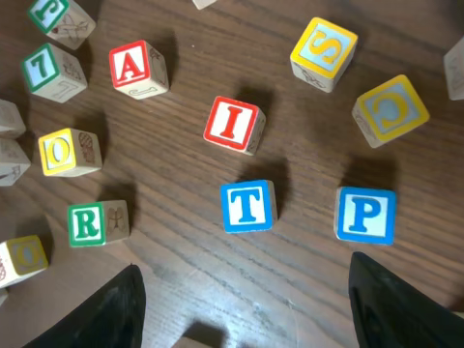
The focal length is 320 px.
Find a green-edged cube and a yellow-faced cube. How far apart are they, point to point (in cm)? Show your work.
Green-edged cube: at (98, 218), depth ≈ 21.7 cm
Yellow-faced cube: at (321, 57), depth ≈ 18.6 cm
Gap across the image ≈ 17.8 cm
Depth gap = 21.7 − 18.6 = 3.1 cm
Straight-line distance = √(gap across the image² + depth gap²) = √(17.8² + 3.1²) = 18.1 cm
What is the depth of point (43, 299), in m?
0.261
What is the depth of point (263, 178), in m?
0.221
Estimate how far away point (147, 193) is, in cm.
24.2
